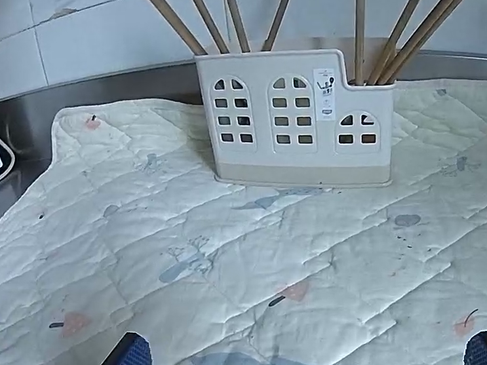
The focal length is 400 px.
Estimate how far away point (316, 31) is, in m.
0.46
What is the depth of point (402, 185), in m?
0.40
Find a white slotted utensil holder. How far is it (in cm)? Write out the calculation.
Location: (286, 117)
Edge pixels: (207, 117), (392, 117)
Size in the image = 392 − 207 = 185 px
Real size ≈ 18.6 cm
Depth = focal length × real size / size in the image = 400 × 18.6 / 185 = 40.2 cm
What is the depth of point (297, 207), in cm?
38.4
